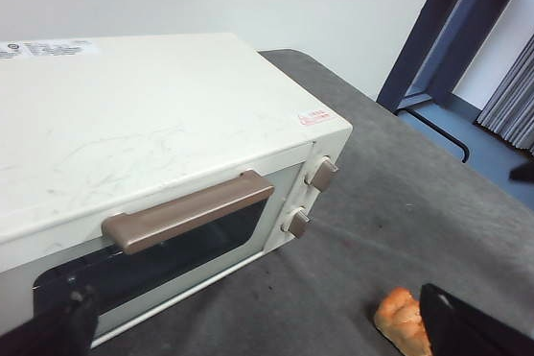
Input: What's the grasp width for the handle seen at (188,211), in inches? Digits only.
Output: 1.0
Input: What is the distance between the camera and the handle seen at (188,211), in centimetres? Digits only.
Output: 30.2
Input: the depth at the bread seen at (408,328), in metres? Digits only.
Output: 0.490
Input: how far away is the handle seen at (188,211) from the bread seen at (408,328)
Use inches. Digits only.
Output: 12.5
